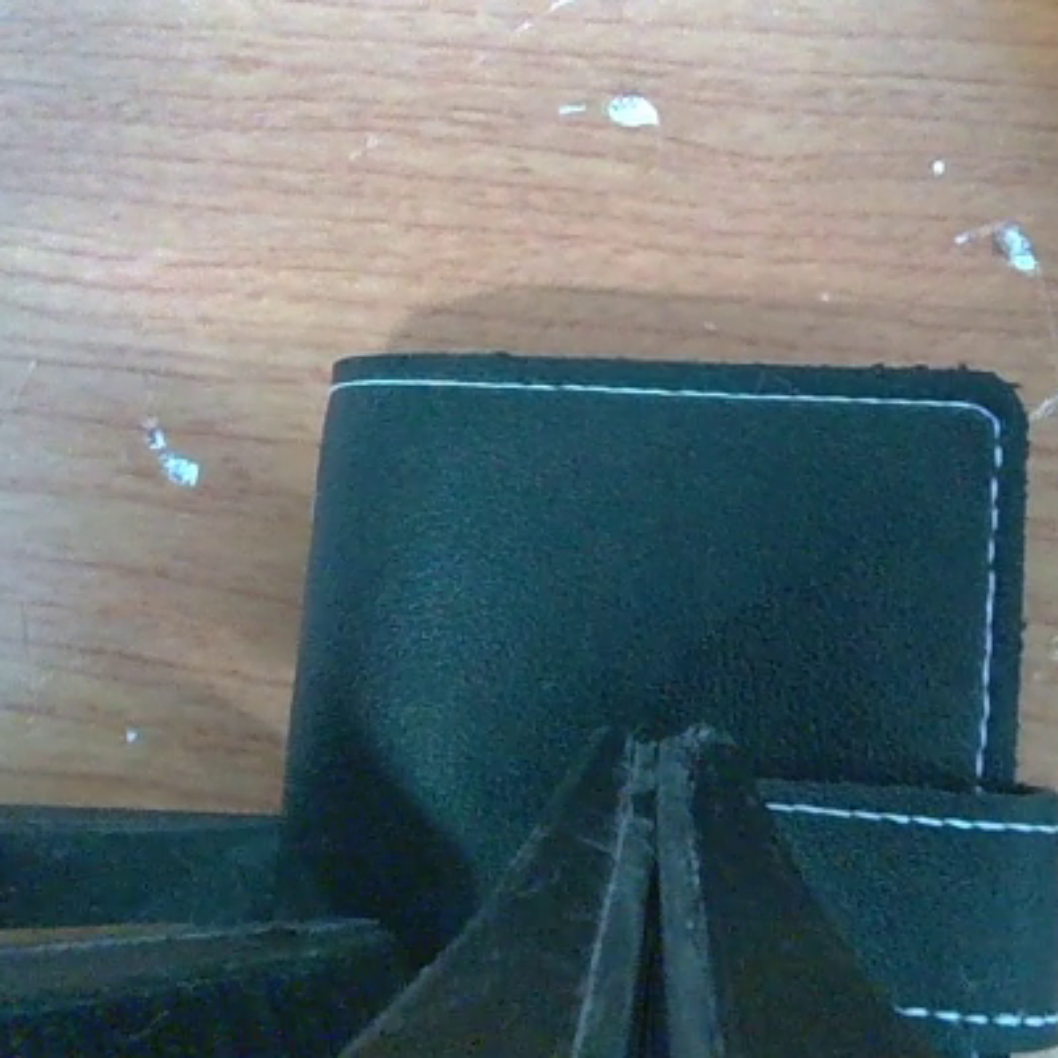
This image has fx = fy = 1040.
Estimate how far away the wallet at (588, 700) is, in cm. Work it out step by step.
Physical size: about 7.4 cm
Endpoints: (297, 691), (1015, 715)
Apparent size = sqrt((1015 - 297)^2 + (715 - 691)^2) = 718 px
Distance = focal length * physical size / apparent size = 1040 * 7.4 / 718 = 10.7 cm
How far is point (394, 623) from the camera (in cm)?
10.8
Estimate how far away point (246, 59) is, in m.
0.137
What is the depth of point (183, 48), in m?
0.139
